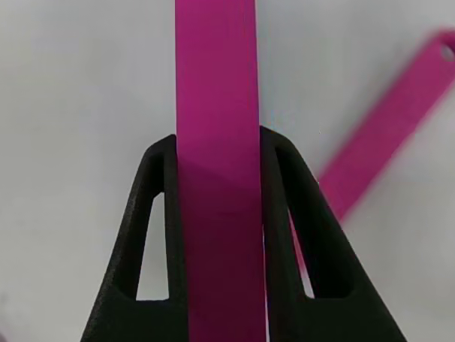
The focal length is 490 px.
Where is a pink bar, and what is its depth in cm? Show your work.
Pixel: (215, 118)
Edges: (176, 140), (259, 137)
Apparent span = sqrt((259 - 176)**2 + (140 - 137)**2) = 83 px
Real span ~ 2.0 cm
Depth = focal length * real span / apparent span = 490 * 2.0 / 83 = 11.8 cm
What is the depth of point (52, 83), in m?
0.21
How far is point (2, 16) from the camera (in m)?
0.22
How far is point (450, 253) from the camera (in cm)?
18.4
